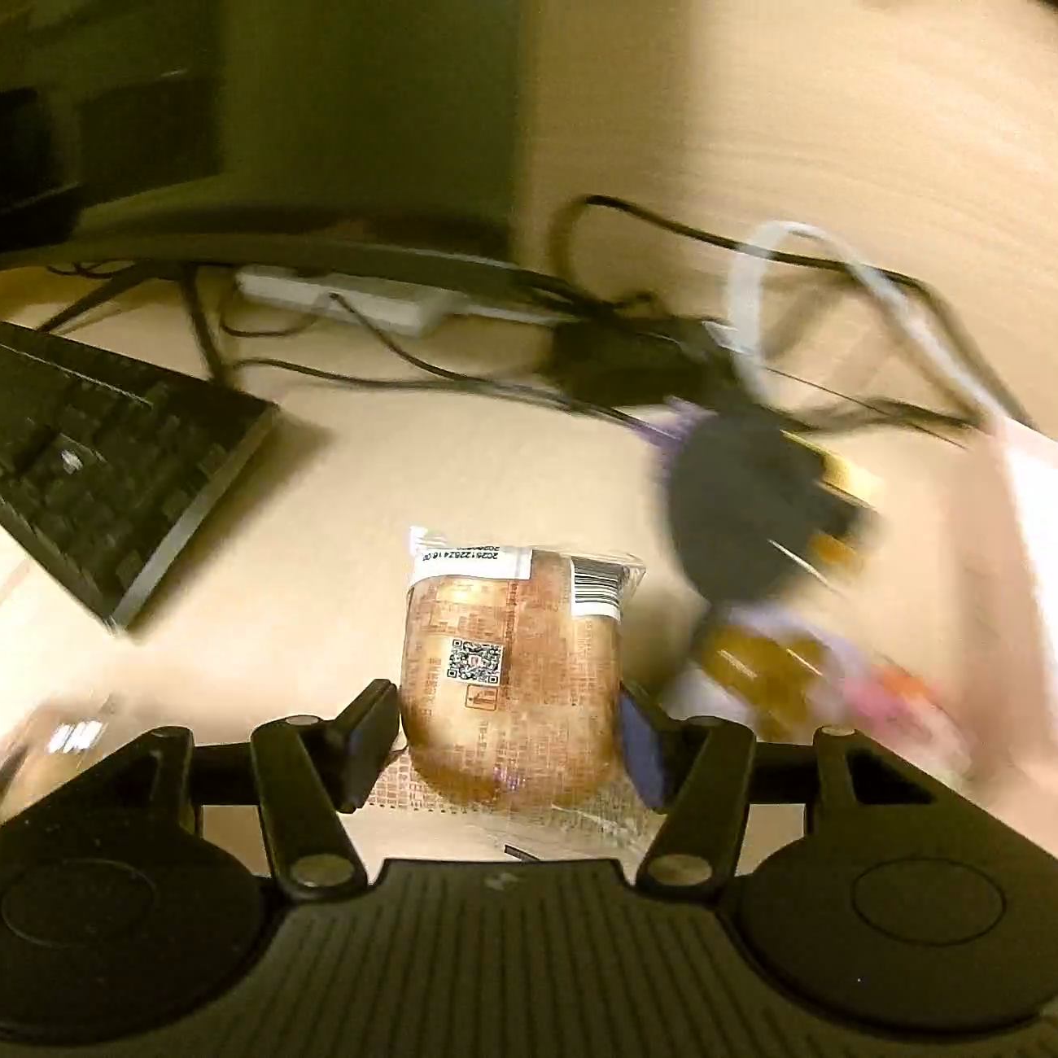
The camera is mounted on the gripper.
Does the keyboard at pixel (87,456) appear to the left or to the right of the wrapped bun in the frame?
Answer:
left
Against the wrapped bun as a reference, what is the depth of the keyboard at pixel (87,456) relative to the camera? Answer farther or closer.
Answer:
farther
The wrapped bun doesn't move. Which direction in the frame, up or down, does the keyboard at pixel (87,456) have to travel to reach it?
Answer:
down
